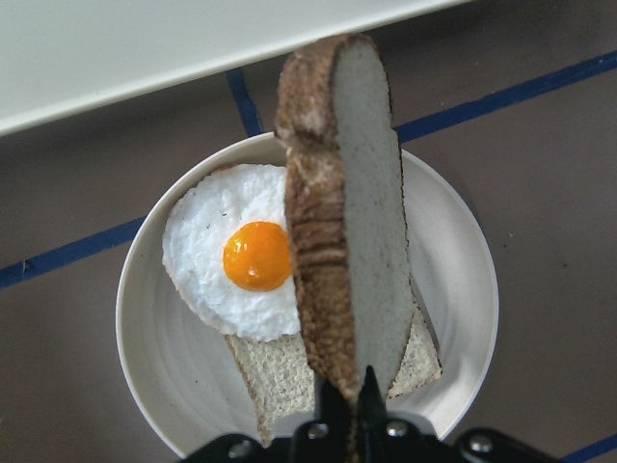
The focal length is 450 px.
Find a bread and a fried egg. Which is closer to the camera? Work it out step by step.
Bread: at (361, 315), depth ~ 13.0 cm
Fried egg: at (226, 251), depth ~ 21.6 cm
Depths: 13.0 < 21.6
Answer: bread
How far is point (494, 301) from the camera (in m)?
0.239
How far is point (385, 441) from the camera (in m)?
0.109
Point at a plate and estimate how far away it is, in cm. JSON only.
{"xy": [185, 381], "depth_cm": 24.4}
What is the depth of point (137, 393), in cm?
22.4
